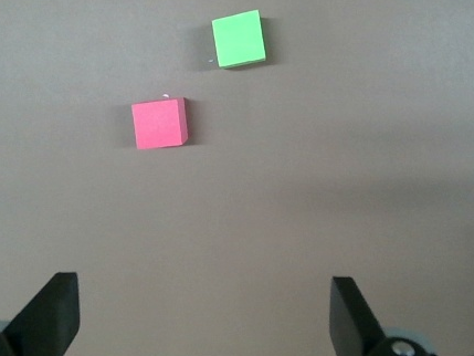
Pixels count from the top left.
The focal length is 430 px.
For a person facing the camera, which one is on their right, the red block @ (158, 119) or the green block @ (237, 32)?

The red block

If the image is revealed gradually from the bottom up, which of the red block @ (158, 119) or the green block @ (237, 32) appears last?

The green block

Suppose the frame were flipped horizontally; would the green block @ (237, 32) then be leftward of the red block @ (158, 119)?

Yes

